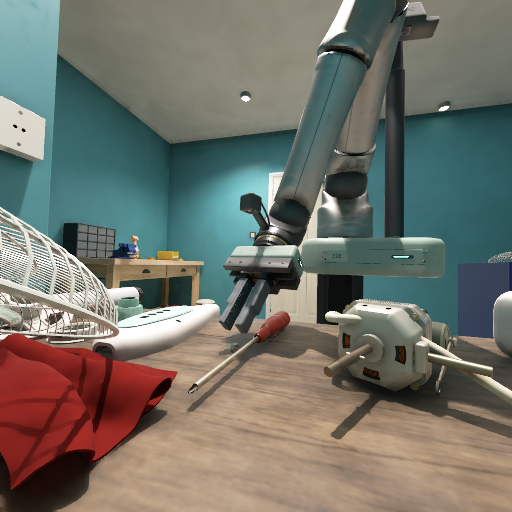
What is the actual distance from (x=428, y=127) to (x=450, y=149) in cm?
34.1

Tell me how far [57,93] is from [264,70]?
1.786 meters

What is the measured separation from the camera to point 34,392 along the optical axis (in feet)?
0.499

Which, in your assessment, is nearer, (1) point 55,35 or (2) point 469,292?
(1) point 55,35

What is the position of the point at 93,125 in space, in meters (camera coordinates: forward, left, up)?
(2.417, 1.595, 1.281)

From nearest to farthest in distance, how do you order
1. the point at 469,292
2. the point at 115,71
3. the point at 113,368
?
the point at 113,368 → the point at 469,292 → the point at 115,71

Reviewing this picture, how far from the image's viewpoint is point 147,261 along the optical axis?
2.284 metres

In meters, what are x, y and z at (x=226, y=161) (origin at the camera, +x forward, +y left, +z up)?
(3.375, 0.404, 1.295)

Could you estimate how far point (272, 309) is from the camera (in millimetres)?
3130

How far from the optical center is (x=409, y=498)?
0.122 metres

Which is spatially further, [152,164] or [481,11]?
[152,164]

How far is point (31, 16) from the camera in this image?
0.466 metres

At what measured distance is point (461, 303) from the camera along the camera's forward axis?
1.396 meters

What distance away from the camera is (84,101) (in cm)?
232.3

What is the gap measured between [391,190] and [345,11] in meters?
0.497

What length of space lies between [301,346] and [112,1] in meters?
2.475

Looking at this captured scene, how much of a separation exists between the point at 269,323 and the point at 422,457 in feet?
0.788

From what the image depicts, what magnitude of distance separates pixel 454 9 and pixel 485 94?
4.040ft

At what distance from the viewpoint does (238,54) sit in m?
2.045

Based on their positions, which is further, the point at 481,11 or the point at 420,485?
the point at 481,11

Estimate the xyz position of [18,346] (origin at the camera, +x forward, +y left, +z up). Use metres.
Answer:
(0.261, 0.252, -0.096)

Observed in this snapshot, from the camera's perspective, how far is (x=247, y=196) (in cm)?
35.1

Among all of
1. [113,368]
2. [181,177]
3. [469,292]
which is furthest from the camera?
[181,177]
